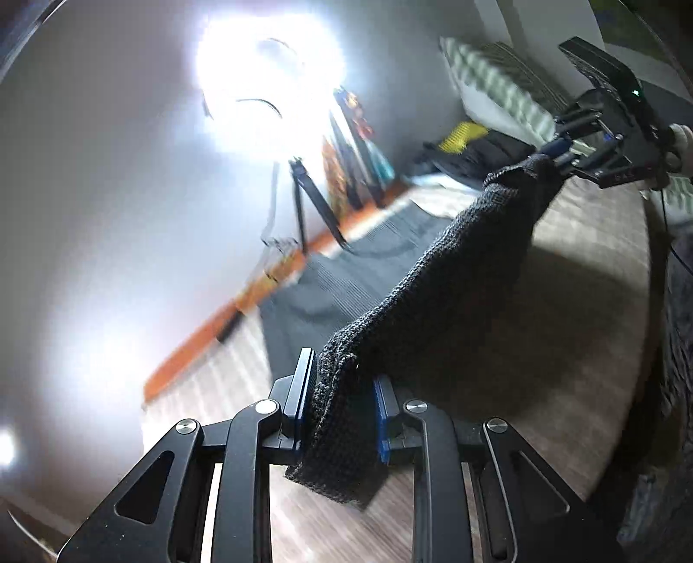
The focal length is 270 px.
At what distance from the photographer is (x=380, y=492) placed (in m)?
0.169

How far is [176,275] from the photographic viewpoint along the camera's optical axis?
37.8cm

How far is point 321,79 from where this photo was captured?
348mm

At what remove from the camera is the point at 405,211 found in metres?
0.448

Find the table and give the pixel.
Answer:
(598, 268)

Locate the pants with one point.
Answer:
(437, 294)

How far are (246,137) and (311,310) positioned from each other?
28.2cm

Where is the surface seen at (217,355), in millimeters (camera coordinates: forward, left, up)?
(388, 209, -109)

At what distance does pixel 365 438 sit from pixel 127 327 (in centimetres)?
45.3

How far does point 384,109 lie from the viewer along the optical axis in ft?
1.700

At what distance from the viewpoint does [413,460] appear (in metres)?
0.064

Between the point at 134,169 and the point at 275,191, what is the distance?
25.2 centimetres

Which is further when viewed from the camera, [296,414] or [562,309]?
[562,309]

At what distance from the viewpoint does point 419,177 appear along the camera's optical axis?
1.673 ft

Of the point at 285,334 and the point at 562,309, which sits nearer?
the point at 562,309

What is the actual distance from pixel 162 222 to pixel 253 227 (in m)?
0.163

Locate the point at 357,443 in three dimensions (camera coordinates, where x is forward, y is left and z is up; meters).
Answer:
(0.096, -0.005, -0.064)

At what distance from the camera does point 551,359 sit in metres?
0.188

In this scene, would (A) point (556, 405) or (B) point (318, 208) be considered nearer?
(A) point (556, 405)
